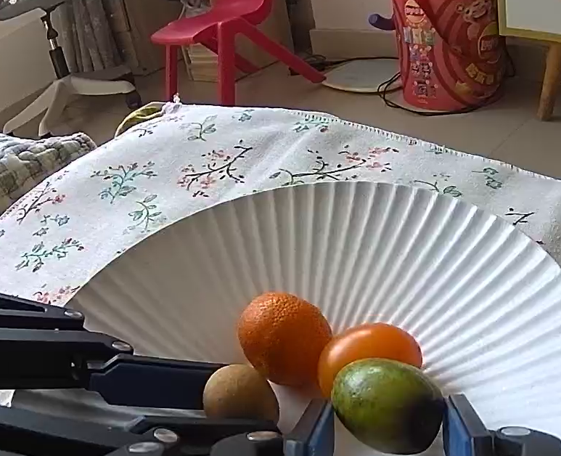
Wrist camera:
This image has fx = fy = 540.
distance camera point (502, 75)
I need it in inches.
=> 45.0 in
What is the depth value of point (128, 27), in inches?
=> 77.3 in
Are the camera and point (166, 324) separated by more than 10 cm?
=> yes
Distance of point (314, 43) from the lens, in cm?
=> 169.7 cm
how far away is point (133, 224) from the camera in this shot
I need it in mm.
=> 350 mm
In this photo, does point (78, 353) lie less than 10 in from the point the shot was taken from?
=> yes
